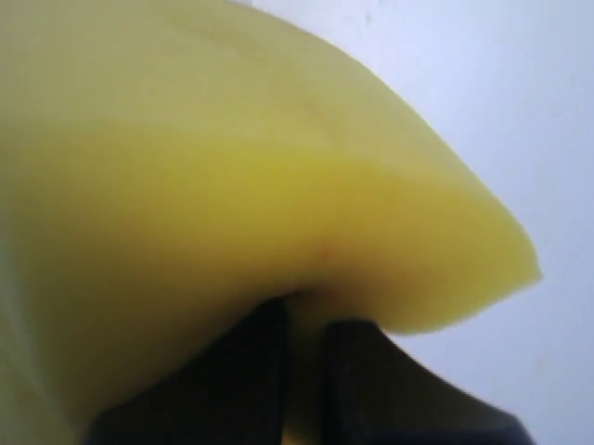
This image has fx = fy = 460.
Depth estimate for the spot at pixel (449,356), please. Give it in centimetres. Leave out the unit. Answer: 20.2
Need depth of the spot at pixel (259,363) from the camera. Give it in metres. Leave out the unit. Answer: 0.073
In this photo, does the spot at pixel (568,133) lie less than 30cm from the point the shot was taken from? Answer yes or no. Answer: yes
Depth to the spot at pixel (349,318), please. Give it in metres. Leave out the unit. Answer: 0.092
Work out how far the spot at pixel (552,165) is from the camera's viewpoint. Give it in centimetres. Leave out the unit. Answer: 16.1
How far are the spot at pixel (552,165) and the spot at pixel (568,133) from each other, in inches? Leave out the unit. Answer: 0.5
